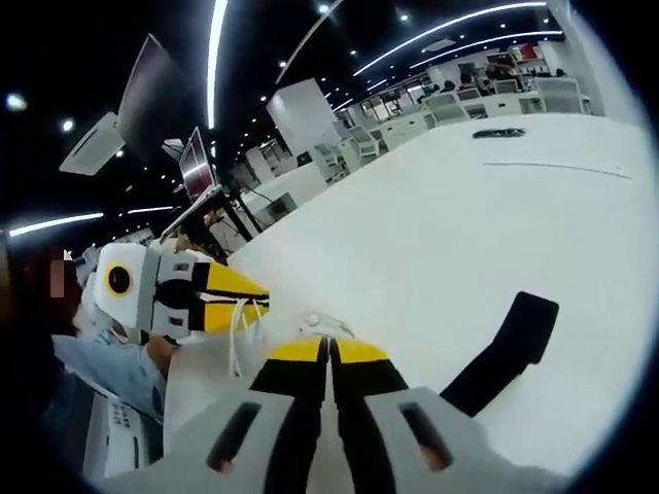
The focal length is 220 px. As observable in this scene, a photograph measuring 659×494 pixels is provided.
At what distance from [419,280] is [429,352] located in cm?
9.7

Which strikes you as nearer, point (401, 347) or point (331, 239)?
point (401, 347)

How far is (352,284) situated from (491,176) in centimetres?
35.8

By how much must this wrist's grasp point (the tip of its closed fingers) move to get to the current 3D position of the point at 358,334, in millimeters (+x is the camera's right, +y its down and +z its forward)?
(21, 38, 86)

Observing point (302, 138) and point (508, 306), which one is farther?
point (302, 138)

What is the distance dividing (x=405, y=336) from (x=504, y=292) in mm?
109

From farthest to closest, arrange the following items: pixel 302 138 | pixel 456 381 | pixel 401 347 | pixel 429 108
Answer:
pixel 302 138, pixel 429 108, pixel 401 347, pixel 456 381

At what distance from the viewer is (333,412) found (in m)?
0.144

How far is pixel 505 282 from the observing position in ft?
0.541

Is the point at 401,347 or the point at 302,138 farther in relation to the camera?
the point at 302,138

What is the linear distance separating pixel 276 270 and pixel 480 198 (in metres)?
0.418

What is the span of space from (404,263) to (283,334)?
0.185m

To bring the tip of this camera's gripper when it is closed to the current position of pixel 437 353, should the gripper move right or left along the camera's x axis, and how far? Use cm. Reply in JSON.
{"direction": "right", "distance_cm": 8.1}

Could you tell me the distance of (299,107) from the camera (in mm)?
4089

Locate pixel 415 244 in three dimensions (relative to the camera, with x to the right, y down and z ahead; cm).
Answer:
(12.5, -0.2, 29.5)

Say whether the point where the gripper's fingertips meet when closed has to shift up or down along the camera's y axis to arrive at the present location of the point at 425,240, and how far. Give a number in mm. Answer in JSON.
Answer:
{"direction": "up", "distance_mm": 64}

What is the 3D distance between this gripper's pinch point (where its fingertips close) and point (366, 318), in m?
0.108

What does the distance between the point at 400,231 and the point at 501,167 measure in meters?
0.301

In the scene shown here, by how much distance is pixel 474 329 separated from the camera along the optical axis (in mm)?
149

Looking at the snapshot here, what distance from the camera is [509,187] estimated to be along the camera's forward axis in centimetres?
27.5

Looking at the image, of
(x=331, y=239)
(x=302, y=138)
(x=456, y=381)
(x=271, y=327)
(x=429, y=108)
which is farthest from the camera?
(x=302, y=138)

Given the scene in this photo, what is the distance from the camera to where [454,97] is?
5.097ft

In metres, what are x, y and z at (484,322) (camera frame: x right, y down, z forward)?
(0.139, 0.068, 0.148)

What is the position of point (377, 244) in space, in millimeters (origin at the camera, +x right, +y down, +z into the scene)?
(79, -3, 345)

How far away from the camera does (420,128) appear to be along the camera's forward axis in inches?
90.87

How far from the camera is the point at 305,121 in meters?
4.206

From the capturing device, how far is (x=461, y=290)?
0.191m
